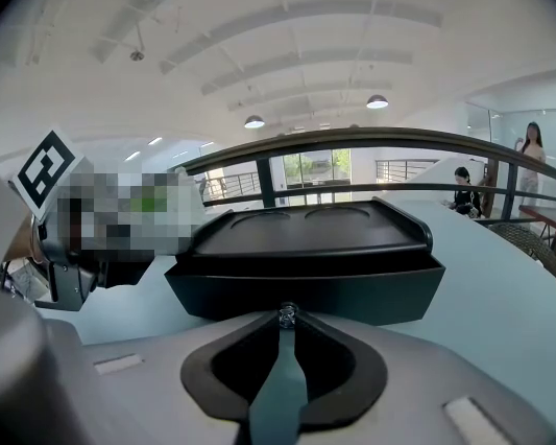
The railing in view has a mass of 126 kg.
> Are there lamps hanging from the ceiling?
Yes, there are.
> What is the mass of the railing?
126 kg.
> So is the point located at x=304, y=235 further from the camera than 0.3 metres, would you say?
no
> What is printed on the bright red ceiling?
The ceiling is white, not red.
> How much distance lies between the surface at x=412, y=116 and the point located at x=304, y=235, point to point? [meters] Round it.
5.7
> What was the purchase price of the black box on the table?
The photo cannot show its price.
